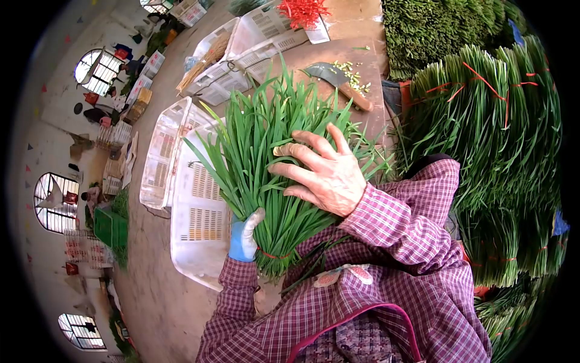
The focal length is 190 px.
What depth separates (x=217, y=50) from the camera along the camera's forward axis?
0.995m

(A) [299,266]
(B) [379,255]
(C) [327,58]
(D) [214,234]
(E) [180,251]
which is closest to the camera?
(B) [379,255]

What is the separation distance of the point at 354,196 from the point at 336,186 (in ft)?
0.095

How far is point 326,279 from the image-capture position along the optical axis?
0.276m

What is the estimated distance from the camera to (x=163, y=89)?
1.990m

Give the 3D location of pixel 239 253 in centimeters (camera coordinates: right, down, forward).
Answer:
(-10.5, 15.3, 34.2)

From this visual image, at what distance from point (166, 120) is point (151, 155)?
295 millimetres

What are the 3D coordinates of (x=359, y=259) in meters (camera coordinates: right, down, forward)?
(0.168, 0.203, 0.405)

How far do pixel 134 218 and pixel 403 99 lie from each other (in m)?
2.799

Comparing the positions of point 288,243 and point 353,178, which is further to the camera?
point 288,243

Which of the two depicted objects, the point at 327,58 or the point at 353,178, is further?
the point at 327,58

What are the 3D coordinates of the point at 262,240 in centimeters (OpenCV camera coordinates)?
(-6.1, 13.3, 37.1)

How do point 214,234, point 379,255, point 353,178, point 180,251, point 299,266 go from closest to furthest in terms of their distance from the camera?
point 353,178
point 379,255
point 299,266
point 180,251
point 214,234

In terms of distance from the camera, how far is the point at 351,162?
245mm

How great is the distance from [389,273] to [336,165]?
239 mm

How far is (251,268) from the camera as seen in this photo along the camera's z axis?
1.165 feet

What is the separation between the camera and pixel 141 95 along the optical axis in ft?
6.501

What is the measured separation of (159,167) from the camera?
3.621ft

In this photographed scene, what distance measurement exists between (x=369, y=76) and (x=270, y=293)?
998 mm

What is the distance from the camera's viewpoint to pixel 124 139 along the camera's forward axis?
2.202 m

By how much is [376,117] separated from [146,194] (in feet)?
4.443

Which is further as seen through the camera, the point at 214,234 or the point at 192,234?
the point at 214,234

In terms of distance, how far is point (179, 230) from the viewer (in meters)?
0.750
